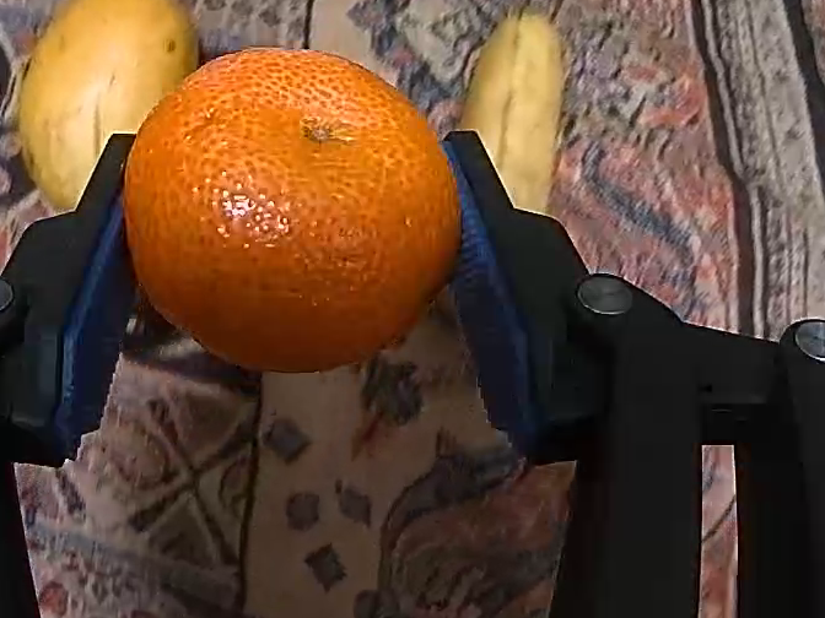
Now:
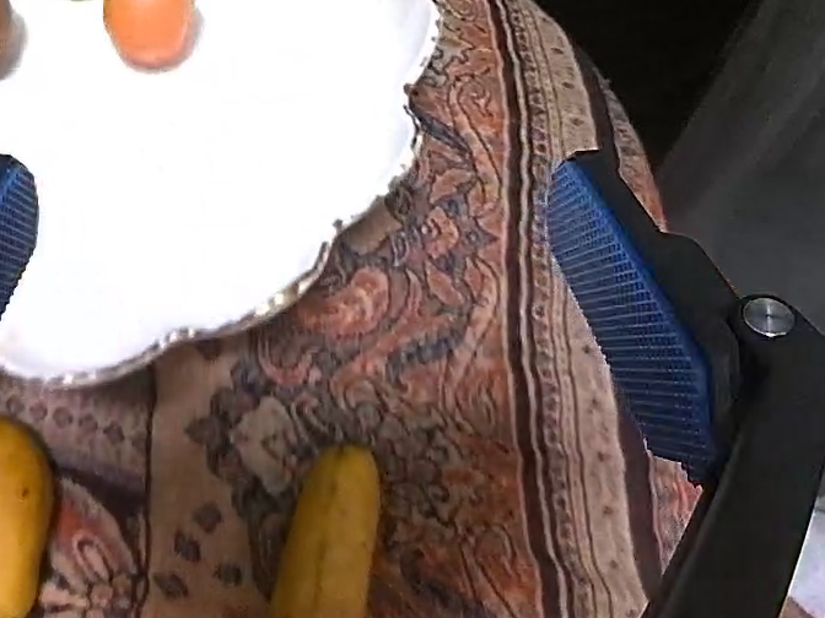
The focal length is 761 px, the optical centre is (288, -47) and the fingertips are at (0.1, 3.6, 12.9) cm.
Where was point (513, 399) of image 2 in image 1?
[688, 3]
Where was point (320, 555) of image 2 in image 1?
[505, 109]
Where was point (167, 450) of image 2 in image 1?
[328, 32]
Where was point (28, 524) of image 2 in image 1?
[170, 80]
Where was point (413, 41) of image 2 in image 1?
out of view
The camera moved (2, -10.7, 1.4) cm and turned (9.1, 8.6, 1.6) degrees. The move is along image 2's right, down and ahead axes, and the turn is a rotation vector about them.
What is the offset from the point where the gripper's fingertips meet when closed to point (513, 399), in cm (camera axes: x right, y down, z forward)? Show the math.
In image 1: (688, 3)
Lens distortion: too large to triangulate
Depth by eye ≈ 22.8 cm
Right of the camera ≈ 8.0 cm
Down from the camera ≈ 15.9 cm
Offset = (right, down, depth) − fingertips = (8.0, 15.9, 22.8) − (0.1, 3.6, 12.9) = (7.9, 12.3, 9.9) cm
If I closed now, would that point be between the fingertips? no
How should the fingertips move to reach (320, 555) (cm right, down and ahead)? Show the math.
In image 1: (505, 109)
Lens distortion: too large to triangulate
Depth by eye ≈ 17.0 cm
Right of the camera ≈ 0.9 cm
Down from the camera ≈ 17.6 cm
Offset = (right, down, depth) − fingertips = (0.9, 17.6, 17.0) − (0.1, 3.6, 12.9) = (0.8, 14.0, 4.1) cm
If I closed now, would that point be between the fingertips? no
